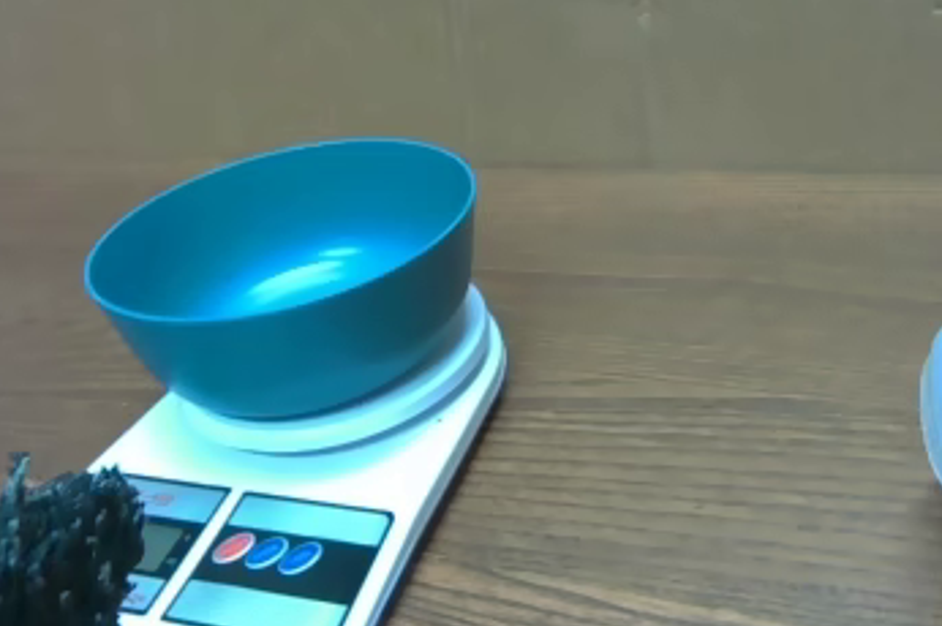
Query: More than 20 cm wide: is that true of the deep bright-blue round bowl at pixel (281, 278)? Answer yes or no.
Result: No.
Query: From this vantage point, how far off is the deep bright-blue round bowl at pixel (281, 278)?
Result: Approximately 45.4 cm.
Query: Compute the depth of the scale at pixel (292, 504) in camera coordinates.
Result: Close to 34.0 cm.
